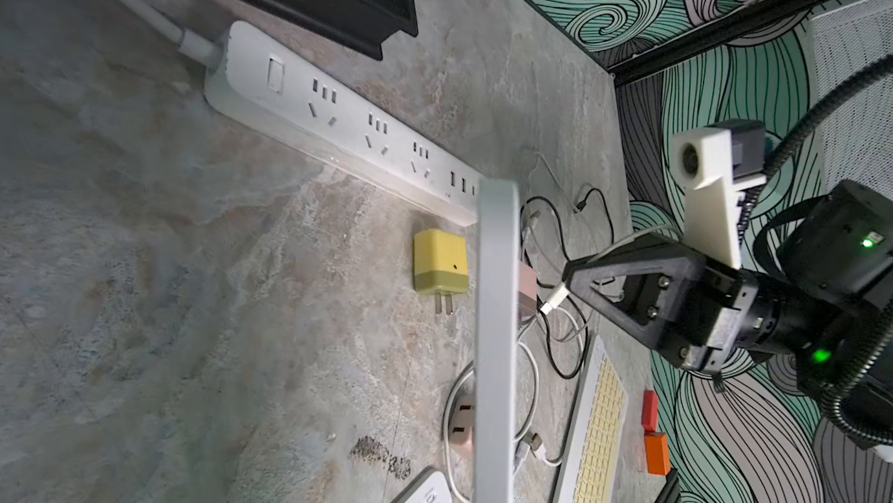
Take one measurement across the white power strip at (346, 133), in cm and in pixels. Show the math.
True span ≈ 4.8 cm
Endpoints: (329, 162), (367, 101)
Apparent span = √((367 - 329)² + (162 - 101)²) = 72 px
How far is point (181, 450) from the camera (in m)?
0.21
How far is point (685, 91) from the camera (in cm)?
79.1
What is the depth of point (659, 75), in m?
0.81
